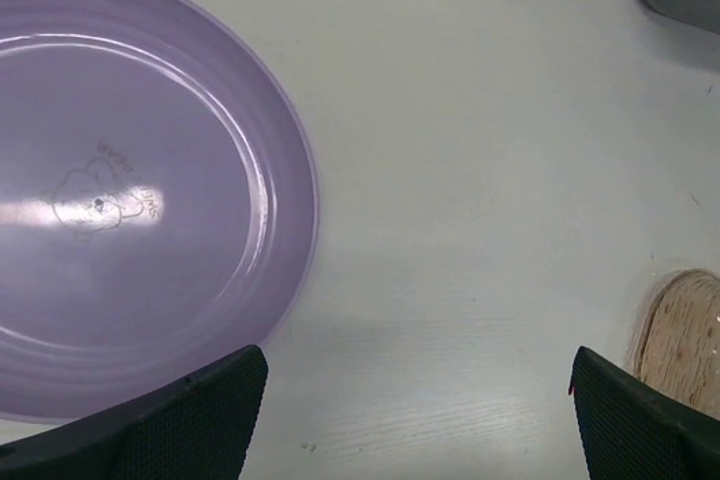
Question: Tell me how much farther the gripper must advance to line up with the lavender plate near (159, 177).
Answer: 12.8 cm

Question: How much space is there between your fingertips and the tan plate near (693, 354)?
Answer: 40.0 cm

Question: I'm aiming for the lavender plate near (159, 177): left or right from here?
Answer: left

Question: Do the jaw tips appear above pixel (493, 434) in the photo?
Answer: yes

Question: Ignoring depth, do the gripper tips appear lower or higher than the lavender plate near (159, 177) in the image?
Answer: lower

